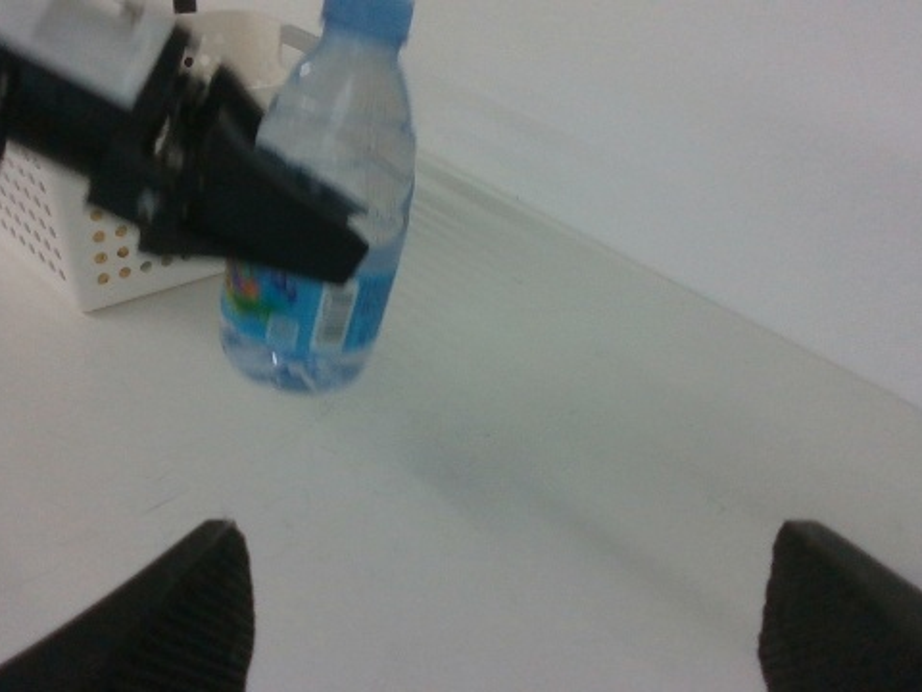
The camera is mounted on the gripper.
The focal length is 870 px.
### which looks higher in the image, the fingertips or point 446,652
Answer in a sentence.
In the image, the fingertips appear higher than point 446,652.

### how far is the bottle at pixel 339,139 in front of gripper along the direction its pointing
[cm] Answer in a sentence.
It's 21.3 cm.

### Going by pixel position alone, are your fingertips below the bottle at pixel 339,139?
Yes.

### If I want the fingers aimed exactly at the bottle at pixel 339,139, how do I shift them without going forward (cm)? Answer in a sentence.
Adjust 5.3 cm left and 3.3 cm up.

